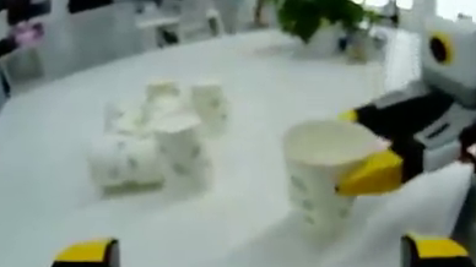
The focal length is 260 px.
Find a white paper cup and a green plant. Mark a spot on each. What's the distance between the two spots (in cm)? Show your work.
White paper cup: pixel (323, 150), depth ≈ 18.9 cm
Green plant: pixel (309, 3), depth ≈ 68.9 cm
Offset in the image plane ≈ 40.1 cm
Depth offset = 68.9 - 18.9 = 50.0 cm
Straight-line distance = √(offset in the image plane² + depth offset²) = √(40.1² + 50.0²) = 64.1 cm
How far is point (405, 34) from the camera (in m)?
1.501
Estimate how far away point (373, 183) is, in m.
0.166
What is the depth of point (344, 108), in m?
0.481
